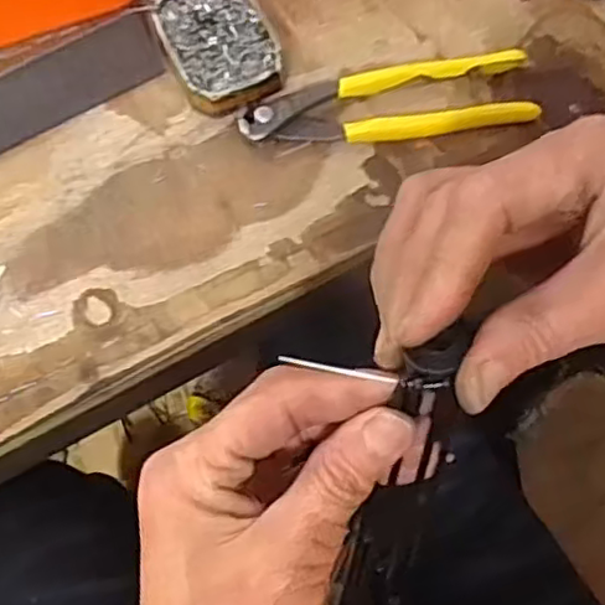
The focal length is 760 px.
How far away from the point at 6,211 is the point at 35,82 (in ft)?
0.283

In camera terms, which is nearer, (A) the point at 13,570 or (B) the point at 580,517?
(A) the point at 13,570

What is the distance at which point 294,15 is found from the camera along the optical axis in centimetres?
48.0

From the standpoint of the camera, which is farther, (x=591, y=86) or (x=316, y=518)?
(x=591, y=86)

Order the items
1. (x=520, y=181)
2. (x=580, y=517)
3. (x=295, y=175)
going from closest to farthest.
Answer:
(x=520, y=181) < (x=295, y=175) < (x=580, y=517)

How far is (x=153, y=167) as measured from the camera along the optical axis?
1.467 ft

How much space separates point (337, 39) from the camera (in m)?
0.472

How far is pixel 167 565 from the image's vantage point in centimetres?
22.3

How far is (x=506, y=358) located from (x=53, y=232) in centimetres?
30.4

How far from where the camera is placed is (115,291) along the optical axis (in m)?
0.417

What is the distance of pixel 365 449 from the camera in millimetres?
224

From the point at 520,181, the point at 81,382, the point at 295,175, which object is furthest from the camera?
the point at 295,175

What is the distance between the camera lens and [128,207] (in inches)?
17.28

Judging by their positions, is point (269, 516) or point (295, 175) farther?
point (295, 175)

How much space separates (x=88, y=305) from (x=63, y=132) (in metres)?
0.117

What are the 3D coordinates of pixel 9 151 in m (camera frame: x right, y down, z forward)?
(-0.176, -0.090, 0.462)

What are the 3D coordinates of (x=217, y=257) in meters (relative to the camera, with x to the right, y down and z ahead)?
(-0.047, -0.024, 0.421)

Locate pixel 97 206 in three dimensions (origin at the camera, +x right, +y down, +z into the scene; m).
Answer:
(-0.118, -0.055, 0.440)

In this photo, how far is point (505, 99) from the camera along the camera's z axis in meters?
0.444

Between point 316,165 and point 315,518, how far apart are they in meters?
0.262

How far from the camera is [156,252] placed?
0.427 metres

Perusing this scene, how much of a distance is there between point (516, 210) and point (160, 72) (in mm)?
323

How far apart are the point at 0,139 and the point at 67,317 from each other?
13.5 cm
